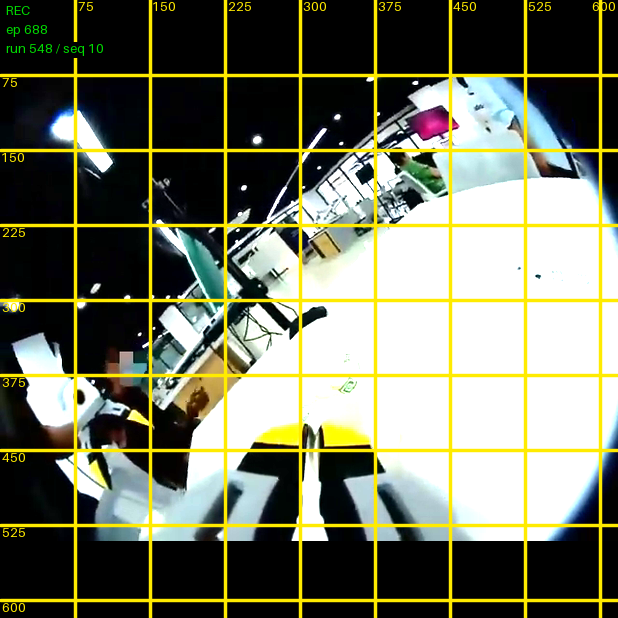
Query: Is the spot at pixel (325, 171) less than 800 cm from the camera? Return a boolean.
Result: true
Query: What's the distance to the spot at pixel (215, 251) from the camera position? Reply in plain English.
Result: Close to 54.0 cm.
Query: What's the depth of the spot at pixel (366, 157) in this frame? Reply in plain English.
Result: I'd estimate 360.8 cm.
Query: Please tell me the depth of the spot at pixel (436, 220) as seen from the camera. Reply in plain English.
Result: It's about 45.0 cm away.
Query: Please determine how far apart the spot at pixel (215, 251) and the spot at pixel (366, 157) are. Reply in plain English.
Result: Roughly 522.7 cm.
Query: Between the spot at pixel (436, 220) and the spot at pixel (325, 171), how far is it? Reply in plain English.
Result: The distance is about 599.3 cm.
